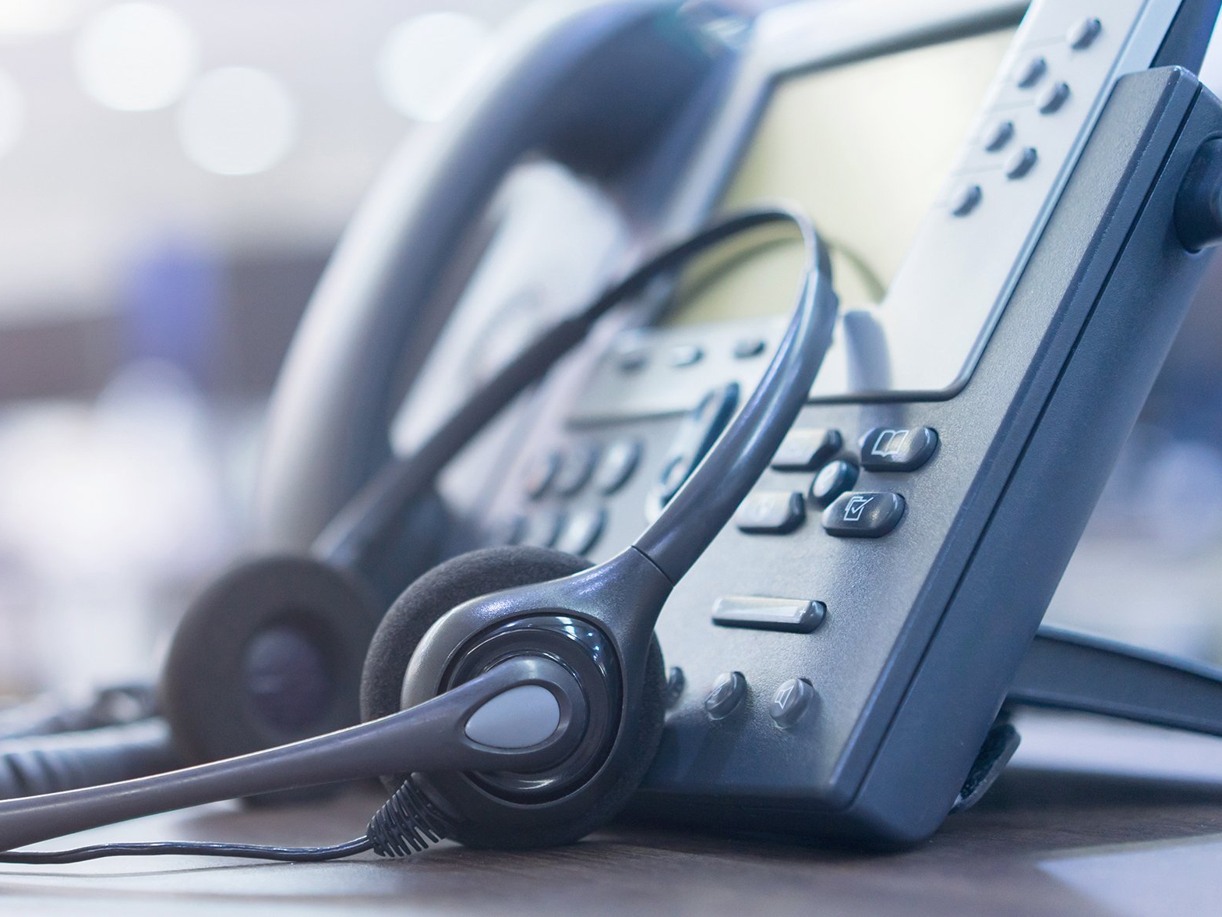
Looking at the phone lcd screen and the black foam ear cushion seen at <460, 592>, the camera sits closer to the black foam ear cushion.
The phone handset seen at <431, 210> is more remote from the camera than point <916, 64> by 4.3 in.
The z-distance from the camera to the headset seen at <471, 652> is 14.9 in.
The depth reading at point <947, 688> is 14.8 in.
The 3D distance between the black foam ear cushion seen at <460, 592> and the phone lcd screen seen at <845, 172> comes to 5.6 in.
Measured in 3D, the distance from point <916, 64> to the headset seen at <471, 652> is 7.2 in.
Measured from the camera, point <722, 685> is 15.4 in away.
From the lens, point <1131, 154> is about 15.9 in away.
